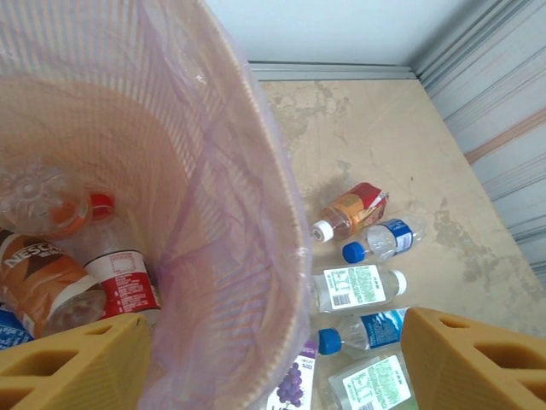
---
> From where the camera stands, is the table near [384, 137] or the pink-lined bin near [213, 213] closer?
The pink-lined bin
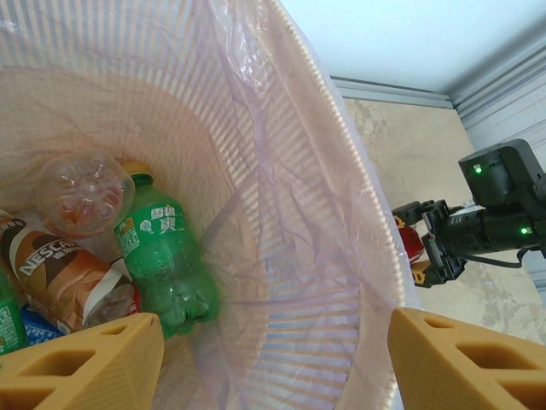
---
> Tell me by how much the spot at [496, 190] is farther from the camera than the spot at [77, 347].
302 mm
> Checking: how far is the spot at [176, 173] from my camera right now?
303 mm
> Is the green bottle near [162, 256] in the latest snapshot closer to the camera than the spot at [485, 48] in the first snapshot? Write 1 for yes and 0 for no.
1
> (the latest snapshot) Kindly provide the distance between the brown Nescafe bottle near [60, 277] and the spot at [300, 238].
197 mm
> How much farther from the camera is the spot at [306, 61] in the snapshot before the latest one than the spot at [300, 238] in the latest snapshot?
573 mm
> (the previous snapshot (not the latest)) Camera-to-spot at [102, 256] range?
322 mm
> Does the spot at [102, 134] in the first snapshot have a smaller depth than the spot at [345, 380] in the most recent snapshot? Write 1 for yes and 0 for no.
0
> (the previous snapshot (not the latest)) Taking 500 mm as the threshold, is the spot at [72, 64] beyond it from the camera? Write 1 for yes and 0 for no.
0
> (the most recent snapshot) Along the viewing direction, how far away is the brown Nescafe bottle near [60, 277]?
254 mm
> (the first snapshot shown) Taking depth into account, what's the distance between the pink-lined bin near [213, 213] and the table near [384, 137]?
570 mm
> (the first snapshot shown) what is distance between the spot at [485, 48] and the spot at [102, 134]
853 mm
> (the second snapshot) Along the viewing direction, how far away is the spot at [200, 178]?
271 mm
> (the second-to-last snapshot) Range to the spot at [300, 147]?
583 mm
